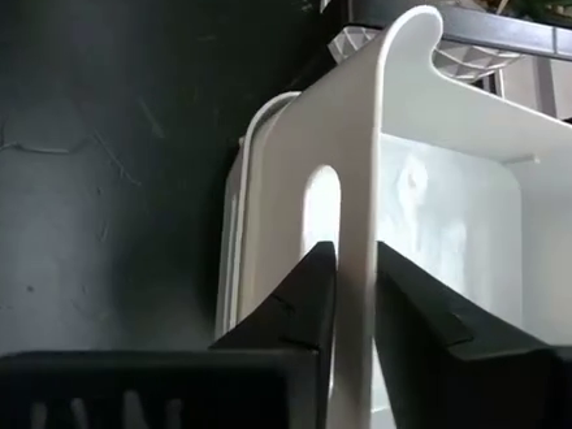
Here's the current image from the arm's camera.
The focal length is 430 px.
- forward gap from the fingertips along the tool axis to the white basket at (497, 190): 14 centimeters
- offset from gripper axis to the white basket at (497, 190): 9 centimeters to the right / 3 centimeters down
